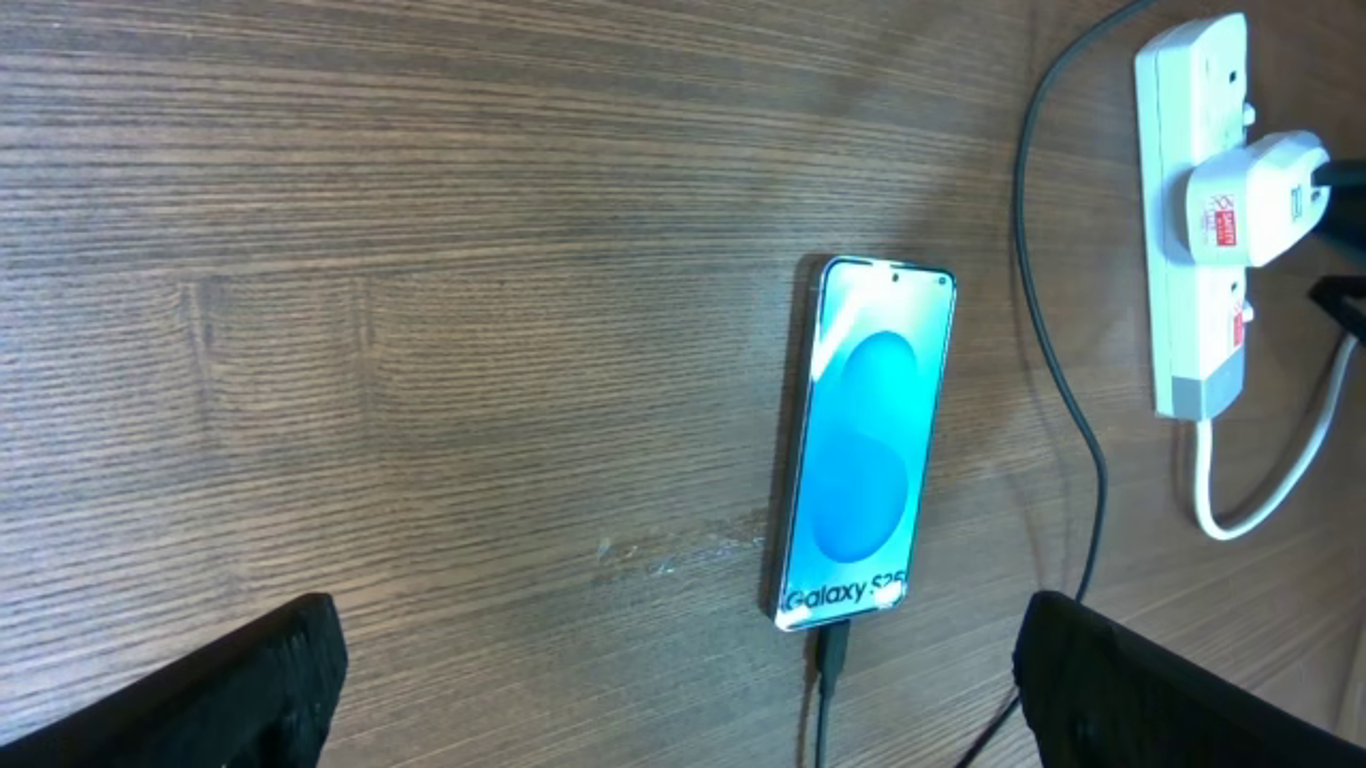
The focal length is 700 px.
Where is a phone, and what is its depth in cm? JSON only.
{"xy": [876, 350], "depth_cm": 26.4}
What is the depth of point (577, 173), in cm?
20.3
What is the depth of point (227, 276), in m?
0.17
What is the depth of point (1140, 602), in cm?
44.0
